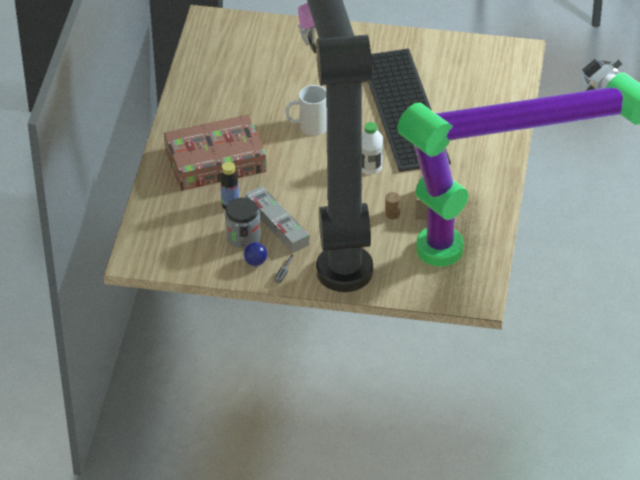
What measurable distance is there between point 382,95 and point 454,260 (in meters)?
0.60

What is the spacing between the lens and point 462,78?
19.762ft

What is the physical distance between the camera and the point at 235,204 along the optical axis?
18.266 ft

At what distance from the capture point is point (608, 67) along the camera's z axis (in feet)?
18.05

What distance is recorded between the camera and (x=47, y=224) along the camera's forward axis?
5.44m

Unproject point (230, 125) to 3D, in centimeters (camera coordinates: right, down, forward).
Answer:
(-22.0, -28.1, 581.8)

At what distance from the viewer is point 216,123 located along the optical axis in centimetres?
582.3

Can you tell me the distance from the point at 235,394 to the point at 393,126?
0.89 m

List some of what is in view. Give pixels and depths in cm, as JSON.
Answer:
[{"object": "bottle", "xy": [371, 149], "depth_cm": 571.8}]

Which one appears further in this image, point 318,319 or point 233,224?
point 318,319

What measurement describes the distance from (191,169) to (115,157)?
42.1cm

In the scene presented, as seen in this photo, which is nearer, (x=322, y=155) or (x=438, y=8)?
(x=322, y=155)

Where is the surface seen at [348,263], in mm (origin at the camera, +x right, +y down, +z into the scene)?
(66, 54, 5468)

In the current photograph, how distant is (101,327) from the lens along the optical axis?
612.8 cm

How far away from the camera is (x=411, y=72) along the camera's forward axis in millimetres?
6016

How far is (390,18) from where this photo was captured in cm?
735.3

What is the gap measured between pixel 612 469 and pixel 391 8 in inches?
75.76

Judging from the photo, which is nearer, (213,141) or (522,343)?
(213,141)
